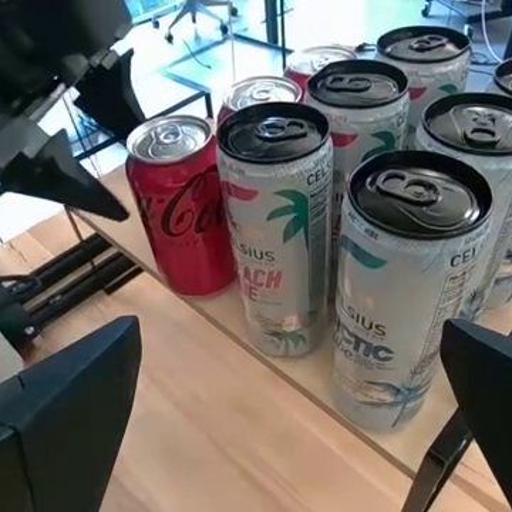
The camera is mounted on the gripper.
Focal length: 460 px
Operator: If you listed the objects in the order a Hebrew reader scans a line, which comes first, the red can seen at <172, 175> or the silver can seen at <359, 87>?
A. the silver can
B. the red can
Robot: A.
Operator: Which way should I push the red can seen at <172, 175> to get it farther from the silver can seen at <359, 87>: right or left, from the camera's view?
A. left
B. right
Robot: A.
